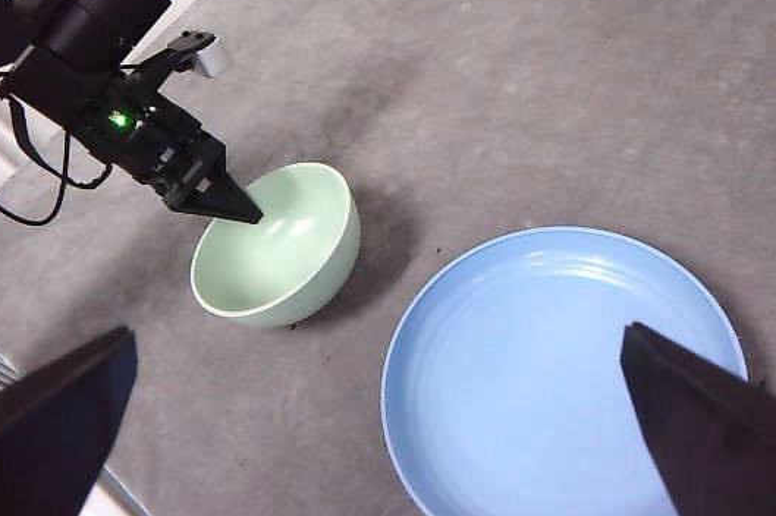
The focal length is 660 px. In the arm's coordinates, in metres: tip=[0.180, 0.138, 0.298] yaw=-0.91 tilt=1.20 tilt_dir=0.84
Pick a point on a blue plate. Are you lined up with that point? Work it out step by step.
Blue plate: pixel (558, 381)
Going straight down, the gripper lands: below the image
Gap right in the image ≈ -0.002 m
Gap up in the image ≈ 0.129 m
Image right, in the arm's axes = (cos(yaw), sin(yaw)) = (cos(-0.91), sin(-0.91)) = (0.614, -0.790)
Image up, in the arm's axes = (-sin(yaw), cos(yaw)) = (0.790, 0.614)
Move = gap right × image right + gap up × image up = -0.002 × (0.614, -0.790) + 0.129 × (0.790, 0.614) = (0.101, 0.081) m
Target = tip + move = (0.180, 0.138) + (0.101, 0.081) = (0.281, 0.219) m
Length of the move = √(0.101² + 0.081²) = 0.129 m
Lined up (within 0.02 m)? 0.129 ≥ 0.02, so no
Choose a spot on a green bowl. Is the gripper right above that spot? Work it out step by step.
Green bowl: pixel (286, 255)
Going straight down, the gripper lands: below the image
Gap right in the image ≈ -0.188 m
Gap up in the image ≈ 0.269 m
Image right, in the arm's axes = (cos(yaw), sin(yaw)) = (cos(-0.91), sin(-0.91)) = (0.614, -0.790)
Image up, in the arm's axes = (-sin(yaw), cos(yaw)) = (0.790, 0.614)
Move = gap right × image right + gap up × image up = -0.188 × (0.614, -0.790) + 0.269 × (0.790, 0.614) = (0.097, 0.314) m
Target = tip + move = (0.180, 0.138) + (0.097, 0.314) = (0.277, 0.452) m
Length of the move = √(0.097² + 0.314²) = 0.329 m
Lined up (within 0.02 m)? 0.329 ≥ 0.02, so no
